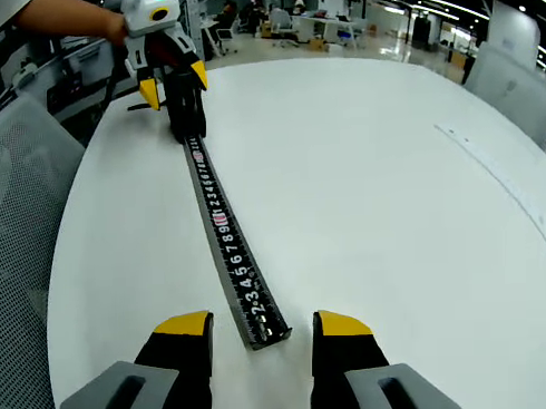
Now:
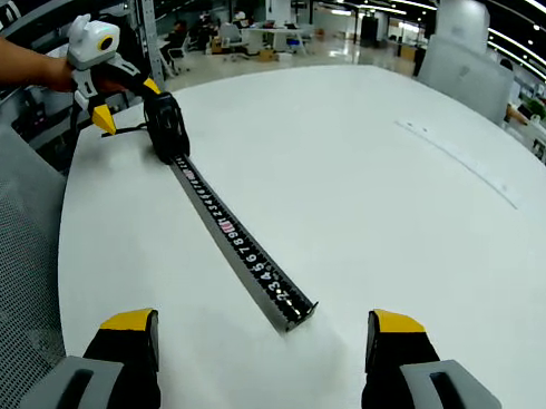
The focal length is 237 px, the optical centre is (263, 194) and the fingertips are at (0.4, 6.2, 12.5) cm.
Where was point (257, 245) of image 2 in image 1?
[246, 246]
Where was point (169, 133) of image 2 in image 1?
[185, 111]
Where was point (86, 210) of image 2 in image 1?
[97, 183]
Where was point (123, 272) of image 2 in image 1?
[114, 251]
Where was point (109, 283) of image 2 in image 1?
[101, 260]
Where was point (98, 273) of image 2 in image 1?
[92, 248]
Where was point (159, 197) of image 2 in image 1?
[166, 178]
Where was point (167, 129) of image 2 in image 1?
[183, 108]
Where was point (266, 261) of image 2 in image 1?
[251, 266]
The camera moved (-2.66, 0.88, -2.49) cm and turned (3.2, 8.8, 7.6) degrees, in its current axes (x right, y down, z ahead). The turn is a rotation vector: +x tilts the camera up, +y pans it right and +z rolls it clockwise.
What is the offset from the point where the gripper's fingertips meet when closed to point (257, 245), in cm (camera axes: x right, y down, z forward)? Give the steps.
Same point in image 1: (246, 246)
Lens distortion: small
Without the rotation = (246, 246) rotated by (-3.2, -8.8, -7.6) degrees = (217, 266)
Disparity in x = 217 - 257 = -40 px
Pixels from centre = 217 - 263 = -46 px
Depth = (focal length * move right - pixels from centre * move ahead) / disparity = (237 * (-2.66) - (-46) * (-2.49)) / (-40) = (-630.42 - 114.54) / (-40) = -744.96 / (-40) = 18.6 cm
Right of the camera = (x - centre x) * depth / focal length = (257 - 263) * 18.6 / 237 = -0.5 cm
Down from the camera = (y - centre y) * depth / focal length = (245 - 194) * 18.6 / 237 = 4.0 cm
From the fingertips = (right, down, depth) - fingertips = (-0.5, 4.0, 18.6) - (0.4, 6.2, 12.5) = (-0.9, -2.2, 6.1) cm
If I closed now, would that point be between the fingertips? no
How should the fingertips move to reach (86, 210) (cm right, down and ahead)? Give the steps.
Same point in image 1: (97, 183)
Lens distortion: large, but it has little effect on this depth
Without the rotation = (97, 183) rotated by (-3.2, -8.8, -7.6) degrees = (36, 223)
Disparity in x = 36 - 86 = -50 px
Pixels from centre = 36 - 263 = -227 px
Depth = (focal length * move right - pixels from centre * move ahead) / disparity = (237 * (-2.66) - (-227) * (-2.49)) / (-50) = (-630.42 - 565.23) / (-50) = -1195.65 / (-50) = 23.9 cm
Right of the camera ~ -22.5 cm
Down from the camera ~ 2.0 cm
From the fingertips = (right, down, depth) - fingertips = (-22.5, 2.0, 23.9) - (0.4, 6.2, 12.5) = (-22.9, -4.2, 11.4) cm
If I closed now, would that point be between the fingertips? no
